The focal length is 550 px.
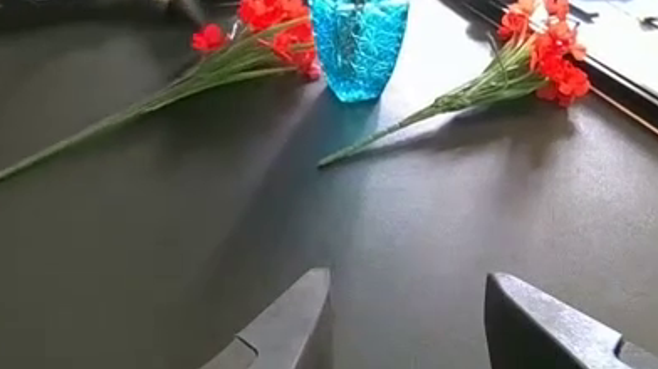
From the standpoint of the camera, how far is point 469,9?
2.273 feet

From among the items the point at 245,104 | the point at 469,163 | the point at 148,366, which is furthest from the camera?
the point at 245,104

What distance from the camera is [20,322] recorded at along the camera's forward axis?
303mm

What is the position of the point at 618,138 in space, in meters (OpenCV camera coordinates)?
(0.253, -0.040, 0.455)

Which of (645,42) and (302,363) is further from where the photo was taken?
(645,42)

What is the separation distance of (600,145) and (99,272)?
1.289ft

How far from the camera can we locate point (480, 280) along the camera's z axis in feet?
1.070

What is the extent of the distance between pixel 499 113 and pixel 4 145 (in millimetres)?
403

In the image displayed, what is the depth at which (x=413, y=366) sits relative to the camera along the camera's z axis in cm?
27.9

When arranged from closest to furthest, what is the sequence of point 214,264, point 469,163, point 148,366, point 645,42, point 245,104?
point 148,366, point 214,264, point 469,163, point 245,104, point 645,42

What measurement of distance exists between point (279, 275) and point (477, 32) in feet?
1.425

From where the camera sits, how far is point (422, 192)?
395mm

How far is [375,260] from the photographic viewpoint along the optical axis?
33.9cm

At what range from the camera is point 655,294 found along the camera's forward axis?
317 mm

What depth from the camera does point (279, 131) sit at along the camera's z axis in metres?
0.457

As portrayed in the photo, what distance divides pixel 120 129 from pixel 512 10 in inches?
16.98

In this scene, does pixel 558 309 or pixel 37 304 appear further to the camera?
pixel 37 304

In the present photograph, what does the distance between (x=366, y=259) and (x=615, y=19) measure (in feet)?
11.189

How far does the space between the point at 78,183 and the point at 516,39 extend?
45.6cm

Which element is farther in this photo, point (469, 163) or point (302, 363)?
point (469, 163)

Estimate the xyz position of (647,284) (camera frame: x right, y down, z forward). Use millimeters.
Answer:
(200, 63, 323)

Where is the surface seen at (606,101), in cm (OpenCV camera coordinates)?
(26.9, -8.1, 50.7)

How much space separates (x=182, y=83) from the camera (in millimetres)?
488
